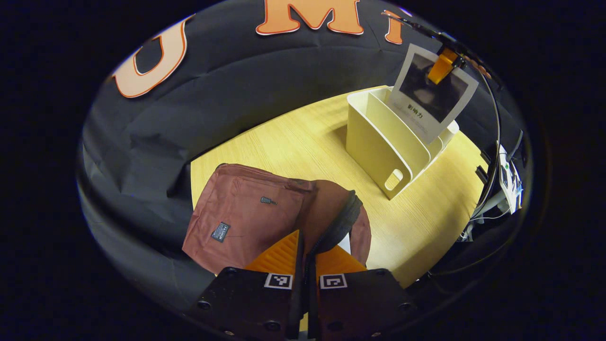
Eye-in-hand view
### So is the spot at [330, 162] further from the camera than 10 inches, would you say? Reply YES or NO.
YES

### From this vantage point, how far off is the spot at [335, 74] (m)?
0.471 meters

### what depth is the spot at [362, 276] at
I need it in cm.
6.0 centimeters

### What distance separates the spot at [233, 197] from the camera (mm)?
316 millimeters

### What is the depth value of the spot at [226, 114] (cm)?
43.1 centimeters

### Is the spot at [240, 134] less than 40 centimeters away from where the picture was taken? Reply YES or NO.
NO

